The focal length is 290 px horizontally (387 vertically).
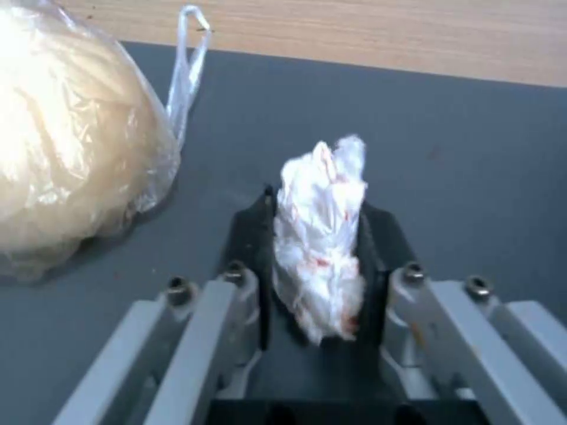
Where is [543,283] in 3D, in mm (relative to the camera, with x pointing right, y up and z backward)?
(100, -21, -112)

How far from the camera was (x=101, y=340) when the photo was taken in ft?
0.31

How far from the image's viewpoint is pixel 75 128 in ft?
0.30

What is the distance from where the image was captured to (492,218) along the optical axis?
12.8cm

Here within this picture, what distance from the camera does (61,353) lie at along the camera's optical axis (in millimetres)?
93

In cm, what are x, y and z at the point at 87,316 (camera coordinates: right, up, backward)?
(-6.9, -2.7, -10.0)

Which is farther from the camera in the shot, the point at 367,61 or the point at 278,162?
the point at 367,61

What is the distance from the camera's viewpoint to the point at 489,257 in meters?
0.12

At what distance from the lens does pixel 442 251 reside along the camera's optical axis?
11.8cm

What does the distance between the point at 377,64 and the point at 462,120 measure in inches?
2.60

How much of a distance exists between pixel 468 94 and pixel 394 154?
7.7cm

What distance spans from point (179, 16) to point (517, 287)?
0.830ft

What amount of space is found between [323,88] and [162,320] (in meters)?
0.15

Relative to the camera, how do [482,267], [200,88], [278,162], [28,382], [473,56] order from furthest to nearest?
[473,56] > [200,88] > [278,162] > [482,267] > [28,382]

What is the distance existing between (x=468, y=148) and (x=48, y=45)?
186 mm

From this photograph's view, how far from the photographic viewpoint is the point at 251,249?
0.10 m

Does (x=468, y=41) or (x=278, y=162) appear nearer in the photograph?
(x=278, y=162)

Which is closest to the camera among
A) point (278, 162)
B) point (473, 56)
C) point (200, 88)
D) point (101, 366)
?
point (101, 366)

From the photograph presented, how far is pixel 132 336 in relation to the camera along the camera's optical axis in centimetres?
7.0

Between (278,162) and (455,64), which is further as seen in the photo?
(455,64)

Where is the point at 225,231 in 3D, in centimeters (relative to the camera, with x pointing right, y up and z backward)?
(-2.5, -0.6, -12.1)

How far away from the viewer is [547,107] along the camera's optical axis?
0.587ft

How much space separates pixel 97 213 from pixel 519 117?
0.22 metres
